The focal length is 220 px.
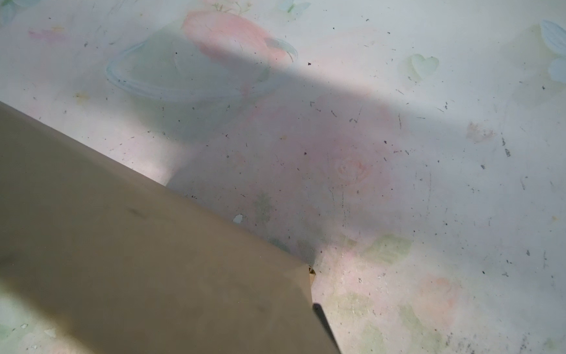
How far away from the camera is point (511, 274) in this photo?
0.204 metres

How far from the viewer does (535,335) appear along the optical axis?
0.615 feet

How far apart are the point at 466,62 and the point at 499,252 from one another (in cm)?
21.9

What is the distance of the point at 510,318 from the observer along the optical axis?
0.637ft

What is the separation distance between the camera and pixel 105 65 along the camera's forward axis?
0.348m

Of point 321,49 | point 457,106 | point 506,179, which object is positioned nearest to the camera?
point 506,179

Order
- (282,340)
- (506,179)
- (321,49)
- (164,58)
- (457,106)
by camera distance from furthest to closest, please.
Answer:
(164,58) → (321,49) → (457,106) → (506,179) → (282,340)

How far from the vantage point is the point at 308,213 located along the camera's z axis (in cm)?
24.8

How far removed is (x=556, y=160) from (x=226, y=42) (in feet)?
1.405

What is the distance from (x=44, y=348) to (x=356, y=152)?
1.340 feet

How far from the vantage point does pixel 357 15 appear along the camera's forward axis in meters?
0.314

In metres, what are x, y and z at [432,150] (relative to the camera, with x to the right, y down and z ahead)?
(0.174, -0.028, 0.248)

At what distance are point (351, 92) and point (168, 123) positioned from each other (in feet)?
0.800

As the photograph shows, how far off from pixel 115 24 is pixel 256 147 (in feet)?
0.994

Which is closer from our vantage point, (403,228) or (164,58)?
(403,228)

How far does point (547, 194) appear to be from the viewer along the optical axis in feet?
0.718

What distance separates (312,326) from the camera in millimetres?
87

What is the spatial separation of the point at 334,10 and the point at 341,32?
0.123ft

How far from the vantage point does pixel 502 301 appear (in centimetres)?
19.9

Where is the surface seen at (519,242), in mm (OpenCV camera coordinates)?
(247, 63, 210)

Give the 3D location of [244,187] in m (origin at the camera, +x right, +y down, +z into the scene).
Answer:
(-0.045, 0.013, 0.267)

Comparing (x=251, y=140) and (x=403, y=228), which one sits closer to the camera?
(x=403, y=228)

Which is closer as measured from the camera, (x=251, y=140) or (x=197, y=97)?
(x=251, y=140)
